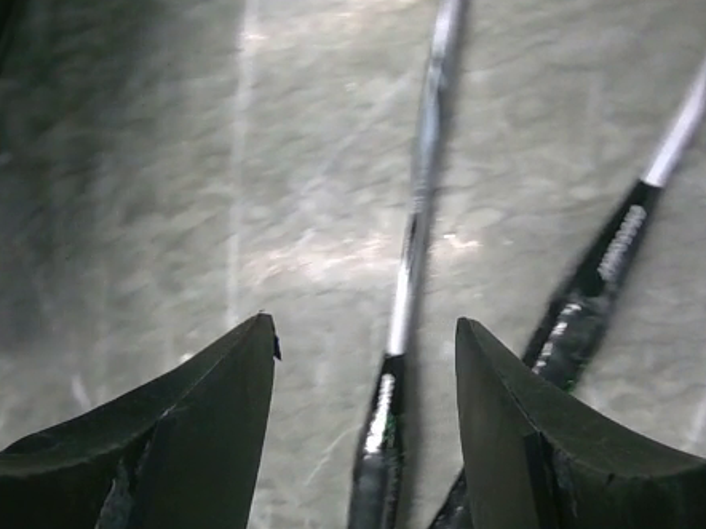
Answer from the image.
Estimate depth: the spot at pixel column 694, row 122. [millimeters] Close to 213 mm.
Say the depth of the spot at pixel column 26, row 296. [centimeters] Estimated at 36.7 cm.
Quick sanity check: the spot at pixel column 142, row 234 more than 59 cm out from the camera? no
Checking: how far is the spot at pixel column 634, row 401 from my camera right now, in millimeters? Its depth is about 257 mm.
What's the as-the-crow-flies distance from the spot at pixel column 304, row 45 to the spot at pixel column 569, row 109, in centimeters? It's about 10.9 cm.
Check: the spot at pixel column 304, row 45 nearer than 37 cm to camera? yes
